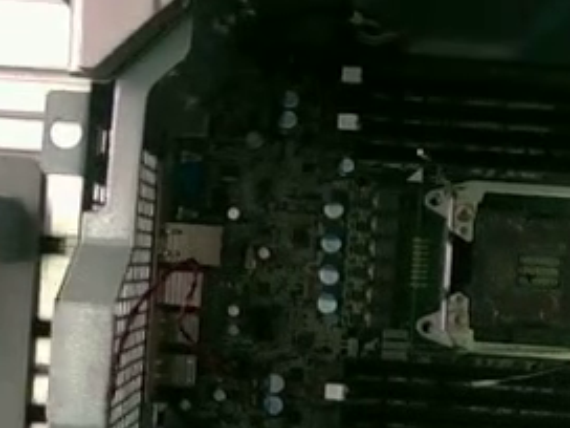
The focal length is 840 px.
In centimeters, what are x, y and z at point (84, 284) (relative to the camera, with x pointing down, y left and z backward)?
(1.9, 5.4, -22.3)

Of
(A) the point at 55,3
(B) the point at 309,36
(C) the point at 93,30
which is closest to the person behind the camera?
(C) the point at 93,30

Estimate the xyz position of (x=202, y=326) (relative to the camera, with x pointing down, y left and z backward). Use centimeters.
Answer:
(4.9, 3.6, -36.0)

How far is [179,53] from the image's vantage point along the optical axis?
0.24m

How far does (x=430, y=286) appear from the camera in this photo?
0.36 metres

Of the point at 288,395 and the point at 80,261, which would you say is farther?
the point at 288,395

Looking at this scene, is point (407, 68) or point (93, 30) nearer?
point (93, 30)

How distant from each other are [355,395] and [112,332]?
0.17m

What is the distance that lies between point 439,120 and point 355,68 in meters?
0.04

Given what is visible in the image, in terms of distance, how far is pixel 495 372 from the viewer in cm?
36.0

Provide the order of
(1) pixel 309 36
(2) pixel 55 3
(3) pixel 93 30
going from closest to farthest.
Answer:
(3) pixel 93 30, (1) pixel 309 36, (2) pixel 55 3

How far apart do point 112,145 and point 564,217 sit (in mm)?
212

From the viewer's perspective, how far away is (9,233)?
1.237ft

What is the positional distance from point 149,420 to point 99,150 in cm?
14.1

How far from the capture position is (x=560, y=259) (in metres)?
0.36

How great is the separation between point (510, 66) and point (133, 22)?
7.87 inches

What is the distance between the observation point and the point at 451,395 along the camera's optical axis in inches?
14.16

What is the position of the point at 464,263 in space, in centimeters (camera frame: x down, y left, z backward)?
(2.2, -7.8, -36.3)

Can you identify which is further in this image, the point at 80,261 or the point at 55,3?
the point at 55,3

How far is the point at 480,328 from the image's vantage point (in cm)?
36.0

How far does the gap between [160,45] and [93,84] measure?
0.02 meters

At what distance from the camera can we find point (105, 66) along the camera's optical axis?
0.759 feet

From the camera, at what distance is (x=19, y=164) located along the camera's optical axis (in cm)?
39.3
